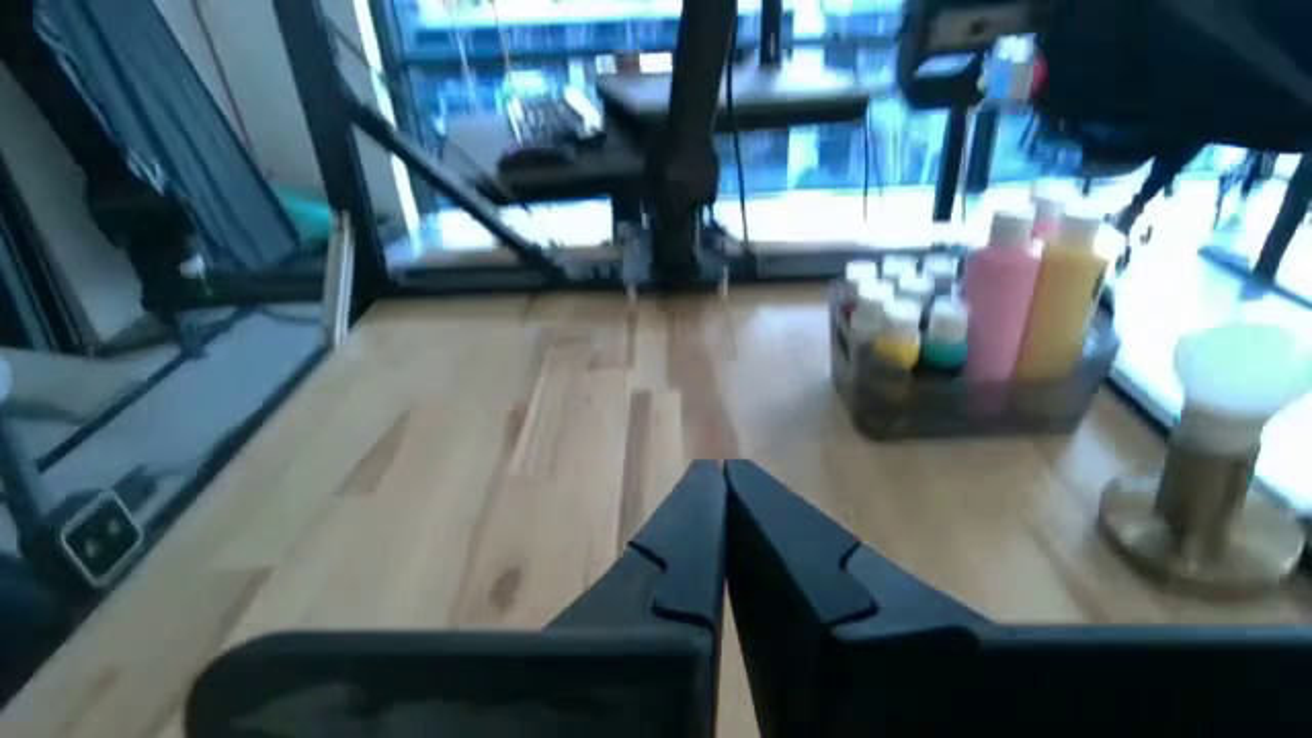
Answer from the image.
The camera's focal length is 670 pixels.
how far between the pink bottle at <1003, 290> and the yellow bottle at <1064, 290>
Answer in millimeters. It comes to 43 mm.
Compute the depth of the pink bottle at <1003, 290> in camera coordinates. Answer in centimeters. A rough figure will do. It's roughly 48 cm from the lens.
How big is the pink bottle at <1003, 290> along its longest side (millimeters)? Around 123 mm long.
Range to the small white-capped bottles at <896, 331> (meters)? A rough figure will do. Roughly 0.48 m.
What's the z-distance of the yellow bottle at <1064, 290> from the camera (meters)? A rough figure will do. It's 0.47 m away.
